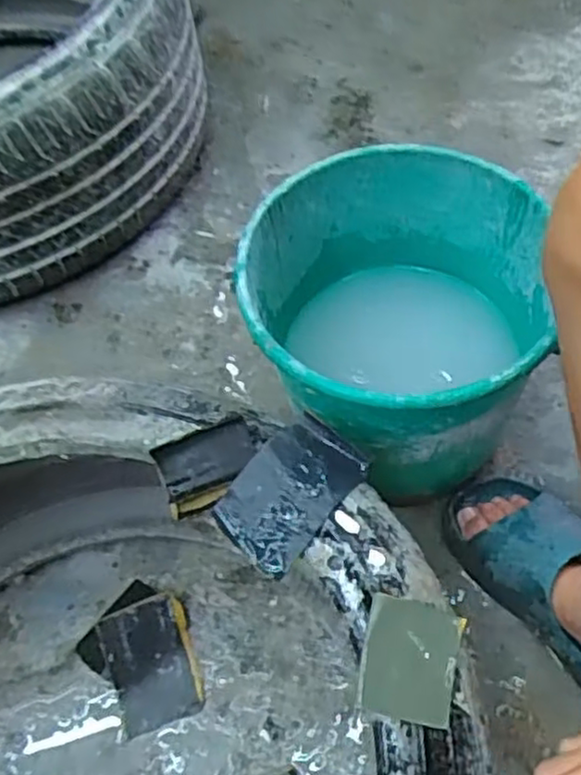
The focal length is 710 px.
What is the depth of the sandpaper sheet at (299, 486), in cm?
51.5
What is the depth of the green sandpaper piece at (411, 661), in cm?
44.5
